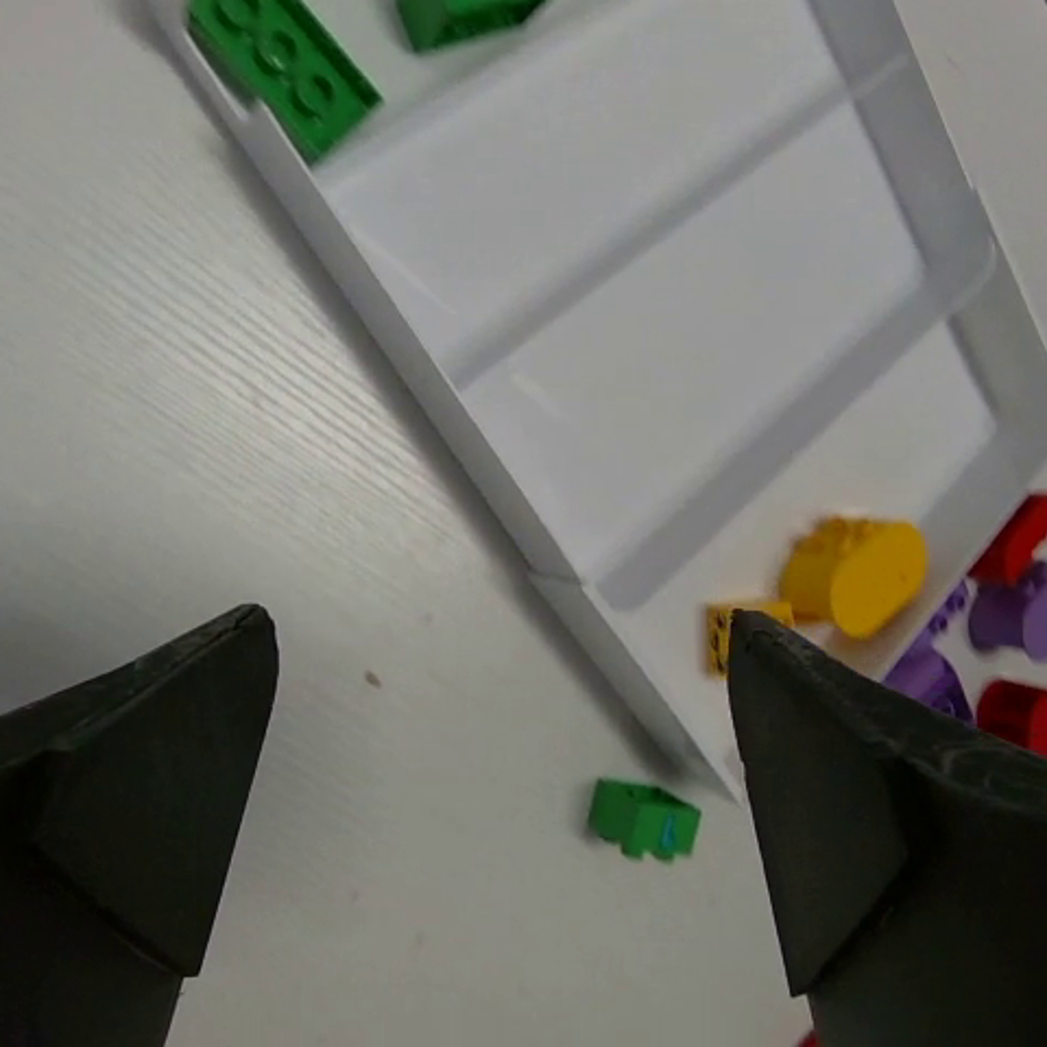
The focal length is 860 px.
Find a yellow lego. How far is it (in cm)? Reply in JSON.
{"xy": [853, 572], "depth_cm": 37.2}
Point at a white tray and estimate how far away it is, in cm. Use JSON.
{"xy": [672, 262], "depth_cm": 35.5}
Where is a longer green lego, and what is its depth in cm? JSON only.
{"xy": [267, 44], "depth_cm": 26.9}
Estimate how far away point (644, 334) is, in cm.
35.1
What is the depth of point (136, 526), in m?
0.271
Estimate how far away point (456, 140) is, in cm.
30.9
